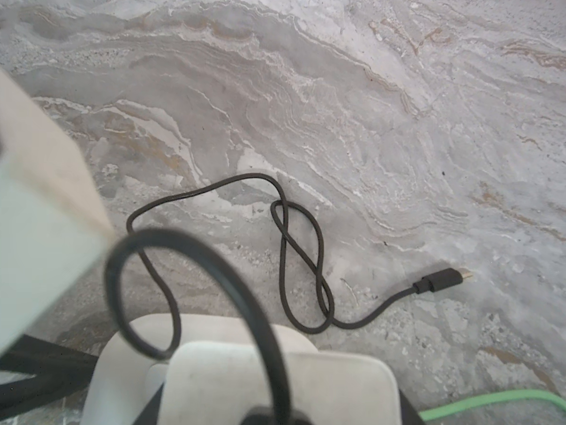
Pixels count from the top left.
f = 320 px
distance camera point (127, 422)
Roughly 11.7cm from the viewpoint.
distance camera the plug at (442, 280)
Roughly 16.6cm from the viewpoint.
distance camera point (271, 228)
Roughly 17.8cm from the viewpoint.
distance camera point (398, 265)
Roughly 17.5cm from the viewpoint.
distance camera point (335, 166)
Roughly 19.3cm from the viewpoint.
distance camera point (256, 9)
Roughly 23.1cm from the viewpoint.
